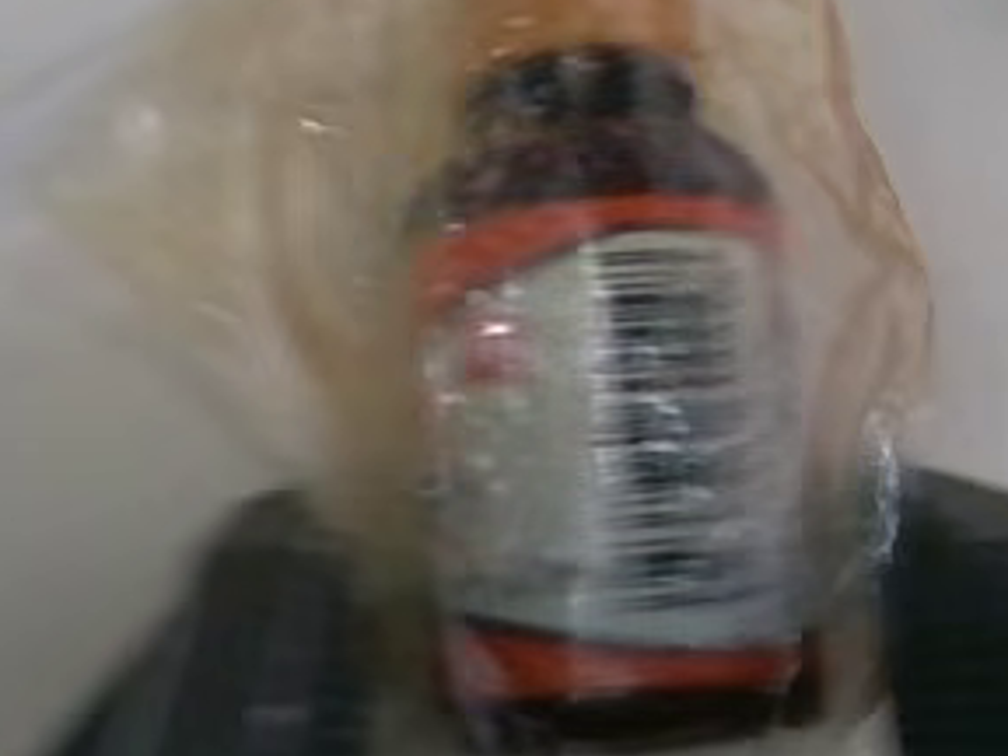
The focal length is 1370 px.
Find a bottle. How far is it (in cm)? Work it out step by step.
Position in the image: (617, 467)
Opposite edges: (416, 317), (783, 294)
Apparent size = √((783 - 416)² + (317 - 294)²) = 368 px
Physical size ≈ 2.5 cm
Distance = focal length × physical size / apparent size = 1370 × 2.5 / 368 = 9.3 cm
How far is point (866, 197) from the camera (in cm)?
11.0
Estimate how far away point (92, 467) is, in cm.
9.8
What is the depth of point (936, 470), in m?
0.109
